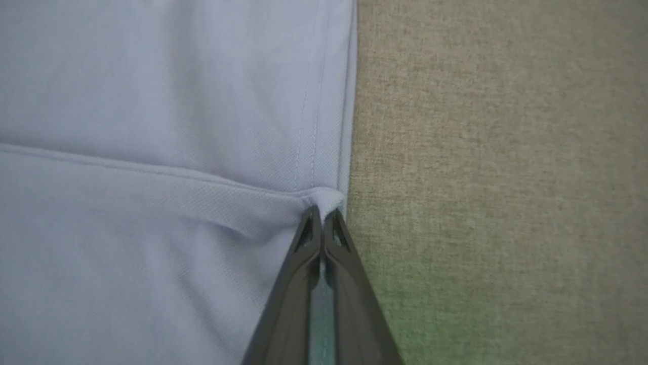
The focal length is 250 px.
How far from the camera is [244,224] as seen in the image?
3.75 inches

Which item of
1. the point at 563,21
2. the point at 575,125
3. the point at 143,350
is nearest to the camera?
the point at 143,350

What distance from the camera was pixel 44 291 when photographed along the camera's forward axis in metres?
0.089

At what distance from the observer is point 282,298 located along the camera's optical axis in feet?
0.199

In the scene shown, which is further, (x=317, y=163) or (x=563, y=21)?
(x=563, y=21)

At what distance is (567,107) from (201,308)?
0.622 ft

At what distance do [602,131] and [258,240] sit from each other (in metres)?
0.174

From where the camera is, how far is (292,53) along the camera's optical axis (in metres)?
0.115

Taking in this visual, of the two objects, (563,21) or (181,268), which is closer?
(181,268)

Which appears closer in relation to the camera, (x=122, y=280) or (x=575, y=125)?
(x=122, y=280)

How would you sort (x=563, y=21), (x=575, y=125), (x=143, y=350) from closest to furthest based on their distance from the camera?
1. (x=143, y=350)
2. (x=575, y=125)
3. (x=563, y=21)

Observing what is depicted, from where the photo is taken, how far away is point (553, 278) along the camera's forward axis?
100 millimetres

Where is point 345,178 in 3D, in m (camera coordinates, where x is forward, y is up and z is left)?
(0.102, 0.001, -0.009)

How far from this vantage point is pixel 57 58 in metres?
0.110

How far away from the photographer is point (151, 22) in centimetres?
11.4

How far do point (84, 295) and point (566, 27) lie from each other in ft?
0.893

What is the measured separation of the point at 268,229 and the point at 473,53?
13.5 cm

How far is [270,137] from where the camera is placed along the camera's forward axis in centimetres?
10.5

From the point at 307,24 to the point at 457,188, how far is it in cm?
10.3

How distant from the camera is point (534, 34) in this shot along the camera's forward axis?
13.5 cm

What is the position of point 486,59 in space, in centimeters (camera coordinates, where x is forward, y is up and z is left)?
(12.7, 6.4, -8.5)

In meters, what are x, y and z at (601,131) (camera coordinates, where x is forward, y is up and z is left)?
(0.118, 0.025, -0.140)

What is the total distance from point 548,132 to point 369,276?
0.362 feet
